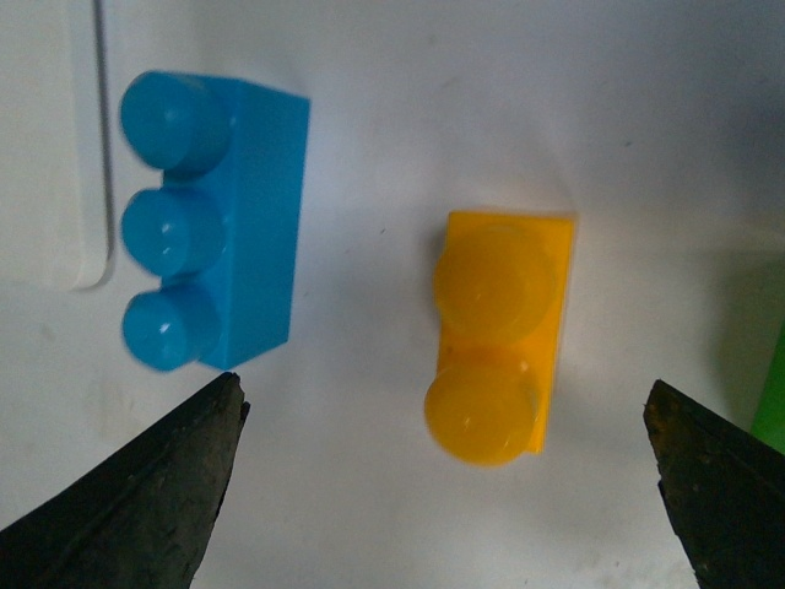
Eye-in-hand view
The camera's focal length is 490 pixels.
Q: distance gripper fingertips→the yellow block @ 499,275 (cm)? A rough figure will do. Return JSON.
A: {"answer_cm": 3}
